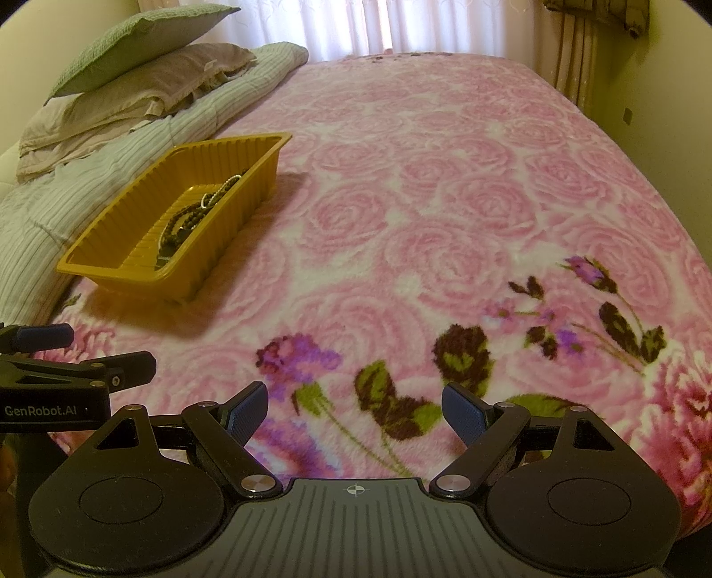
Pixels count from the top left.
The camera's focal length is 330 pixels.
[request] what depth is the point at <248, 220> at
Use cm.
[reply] 35.6 centimeters.
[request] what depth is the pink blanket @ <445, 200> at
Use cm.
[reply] 33.4 centimeters.
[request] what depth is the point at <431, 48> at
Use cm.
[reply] 136.5 centimeters.
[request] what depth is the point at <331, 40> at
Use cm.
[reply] 142.0 centimeters.
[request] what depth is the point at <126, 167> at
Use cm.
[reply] 40.8 centimeters.
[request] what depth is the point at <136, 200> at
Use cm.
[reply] 35.5 centimeters.
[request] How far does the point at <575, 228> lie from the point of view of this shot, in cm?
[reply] 27.8 centimeters.
